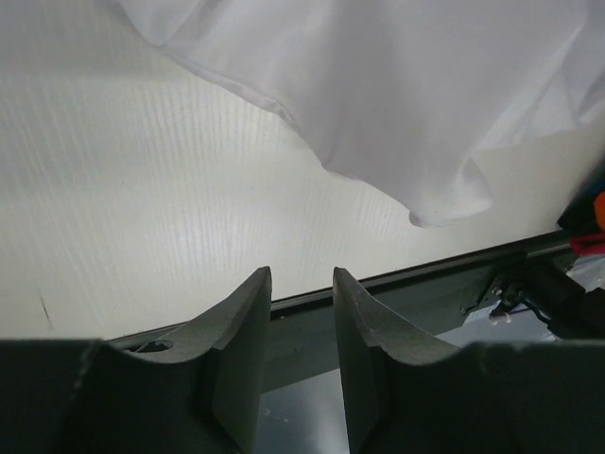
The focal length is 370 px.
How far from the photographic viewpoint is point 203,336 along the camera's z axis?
8.1 cm

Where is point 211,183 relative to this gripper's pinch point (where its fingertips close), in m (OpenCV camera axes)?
(-0.059, -0.049, 0.093)

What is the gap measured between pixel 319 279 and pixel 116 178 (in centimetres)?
20.1

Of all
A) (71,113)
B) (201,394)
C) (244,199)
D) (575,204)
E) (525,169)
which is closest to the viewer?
(201,394)

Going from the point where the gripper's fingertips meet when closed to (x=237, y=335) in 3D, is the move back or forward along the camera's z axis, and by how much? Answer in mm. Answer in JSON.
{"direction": "back", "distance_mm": 63}

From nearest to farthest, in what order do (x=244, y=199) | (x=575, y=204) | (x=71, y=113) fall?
(x=71, y=113), (x=244, y=199), (x=575, y=204)

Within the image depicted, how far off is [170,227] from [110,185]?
0.048 metres

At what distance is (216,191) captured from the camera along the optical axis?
0.812 feet

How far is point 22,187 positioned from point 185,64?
11.0cm

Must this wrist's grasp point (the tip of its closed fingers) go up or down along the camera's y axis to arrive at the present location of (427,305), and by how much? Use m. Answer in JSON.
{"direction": "down", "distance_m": 0.076}

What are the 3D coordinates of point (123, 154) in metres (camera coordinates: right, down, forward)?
(-0.102, -0.044, 0.207)

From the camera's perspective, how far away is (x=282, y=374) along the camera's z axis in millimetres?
420

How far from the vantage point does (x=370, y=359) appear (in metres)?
0.075

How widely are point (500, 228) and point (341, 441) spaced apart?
459 millimetres

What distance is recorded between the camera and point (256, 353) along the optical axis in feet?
0.400

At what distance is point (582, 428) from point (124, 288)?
11.08 inches

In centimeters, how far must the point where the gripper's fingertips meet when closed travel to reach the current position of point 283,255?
16.3

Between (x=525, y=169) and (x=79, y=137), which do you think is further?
(x=525, y=169)

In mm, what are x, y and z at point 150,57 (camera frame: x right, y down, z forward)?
(-77, -88, 183)

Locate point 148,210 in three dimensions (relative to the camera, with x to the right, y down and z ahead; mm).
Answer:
(-99, -14, 235)

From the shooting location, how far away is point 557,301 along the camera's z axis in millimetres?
500

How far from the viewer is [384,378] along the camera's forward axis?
0.208ft

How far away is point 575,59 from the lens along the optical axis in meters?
0.313

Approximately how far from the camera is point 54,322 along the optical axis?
25.6cm

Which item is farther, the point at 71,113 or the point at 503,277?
the point at 503,277

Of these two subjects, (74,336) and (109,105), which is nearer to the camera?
(109,105)

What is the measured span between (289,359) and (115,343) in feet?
0.612
